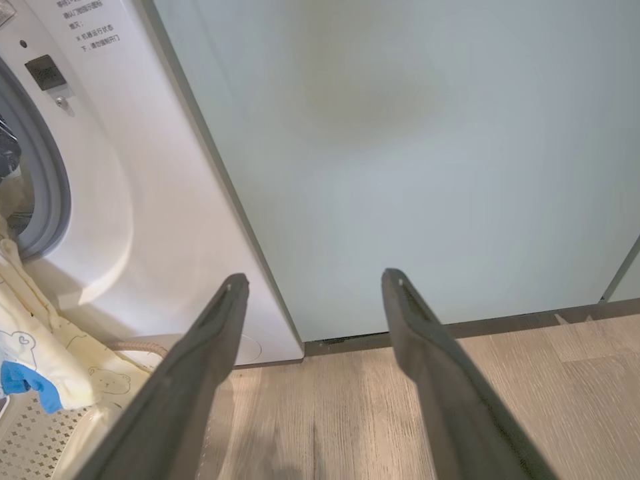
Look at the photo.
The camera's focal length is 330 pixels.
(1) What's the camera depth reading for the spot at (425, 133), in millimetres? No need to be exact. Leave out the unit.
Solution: 267
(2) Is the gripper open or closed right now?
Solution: The gripper is open, with a clear gap between its two fingers.
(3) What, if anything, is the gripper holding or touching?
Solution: The gripper doesn't appear to be holding anything; the space between its fingers is empty.
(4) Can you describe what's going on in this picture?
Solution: A white front-loading washing machine stands on the left with its round door opening visible, and pale yellow fabric with a bit of blue hangs down near a light-colored basket with holes. Beside the machine is a large, smooth pale green panel. The floor looks like light wood, and two dark gripper fingers reach in from the bottom.
